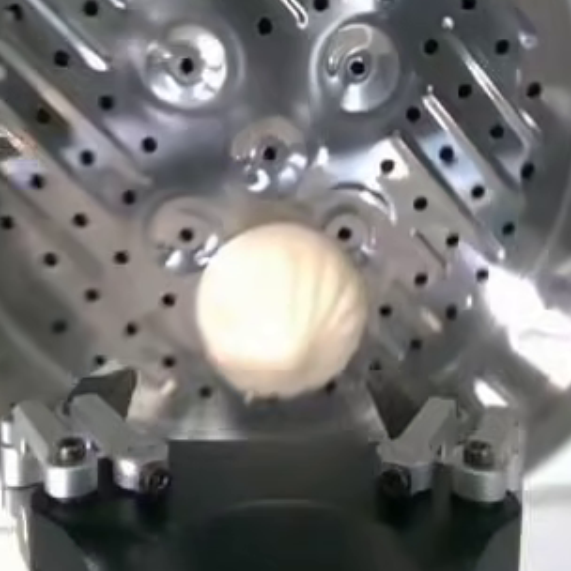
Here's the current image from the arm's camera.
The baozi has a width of 7.4 cm.
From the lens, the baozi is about 25.3 cm away.
